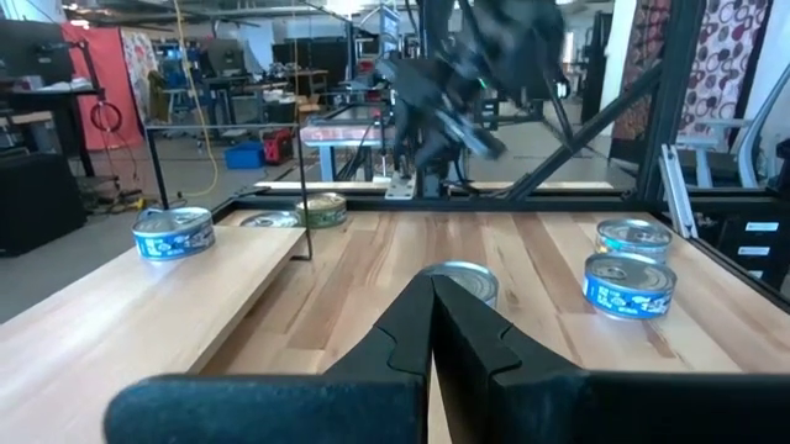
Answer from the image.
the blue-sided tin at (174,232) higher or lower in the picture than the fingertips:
higher
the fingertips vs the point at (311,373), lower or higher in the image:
higher
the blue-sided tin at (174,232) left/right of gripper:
left
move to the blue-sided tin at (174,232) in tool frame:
260 mm to the left / 103 mm down / 317 mm forward
